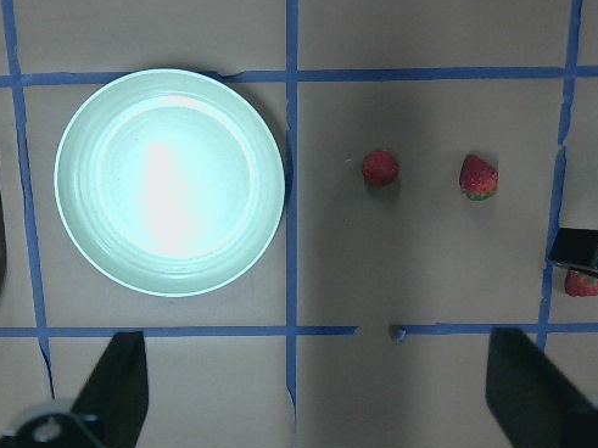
<question>How far am I from the plate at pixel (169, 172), measured at the fingertips?</question>
<answer>36.2 centimeters</answer>
